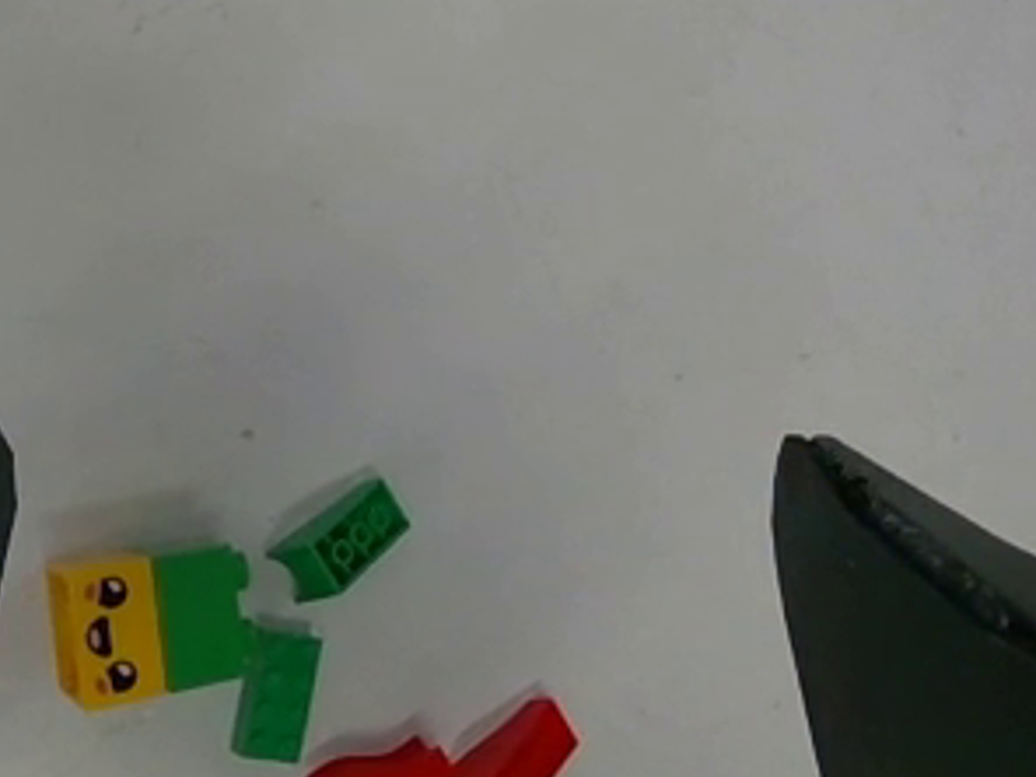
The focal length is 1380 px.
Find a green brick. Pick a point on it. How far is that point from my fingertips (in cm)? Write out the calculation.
Where the fingertips would meet: at (388, 455), depth: about 14.9 cm
Green brick: at (281, 670), depth: about 34.5 cm
Ahead = object depth - fingertip depth = 34.5 - 14.9 = 19.6 cm
Right of the fingertips: about -3.5 cm
Down from the fingertips: about 7.8 cm
Distance = sqrt(ahead^2 + right^2 + down^2) = sqrt(19.6^2 + (-3.5)^2 + 7.8^2) = 21.4 cm
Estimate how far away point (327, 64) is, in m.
0.376
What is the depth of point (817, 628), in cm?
13.5
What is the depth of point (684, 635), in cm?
40.6
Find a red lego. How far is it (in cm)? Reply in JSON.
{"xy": [505, 771], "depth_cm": 36.0}
